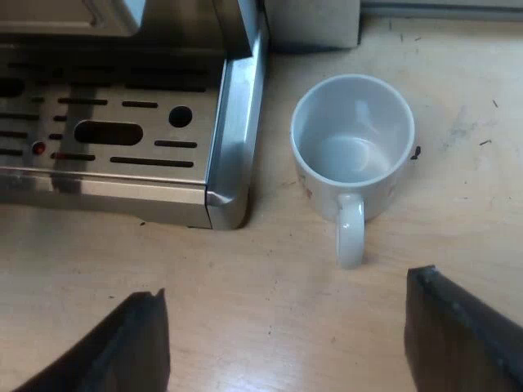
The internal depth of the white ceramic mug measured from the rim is 90 millimeters.
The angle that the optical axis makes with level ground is 70 degrees.
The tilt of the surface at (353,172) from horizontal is 2 degrees.
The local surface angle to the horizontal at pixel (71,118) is 1 degree.
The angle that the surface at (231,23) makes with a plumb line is 1 degree.
